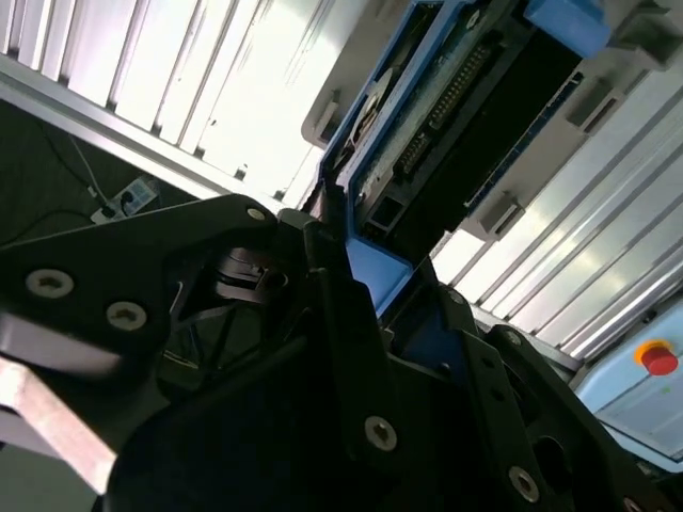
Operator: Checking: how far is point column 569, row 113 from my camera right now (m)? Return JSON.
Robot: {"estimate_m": 0.340}
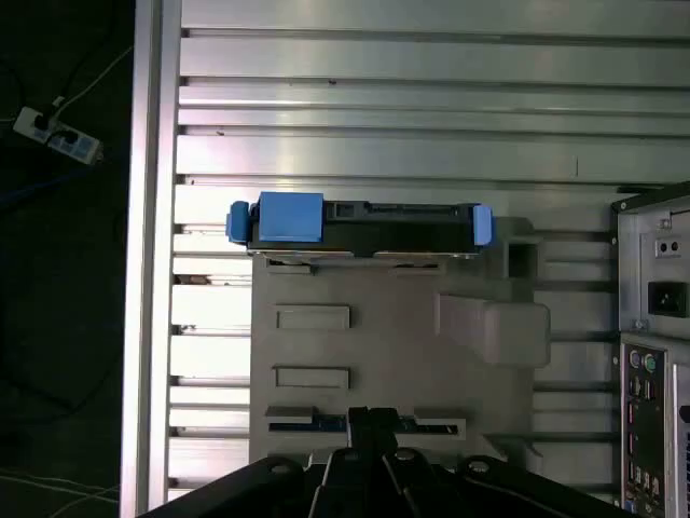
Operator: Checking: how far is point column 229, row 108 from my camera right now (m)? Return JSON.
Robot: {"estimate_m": 0.344}
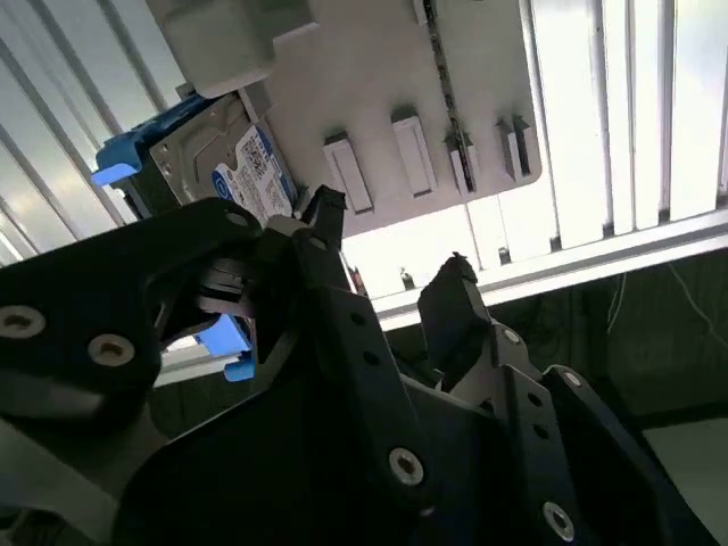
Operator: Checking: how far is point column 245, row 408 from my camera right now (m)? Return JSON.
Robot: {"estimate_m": 0.070}
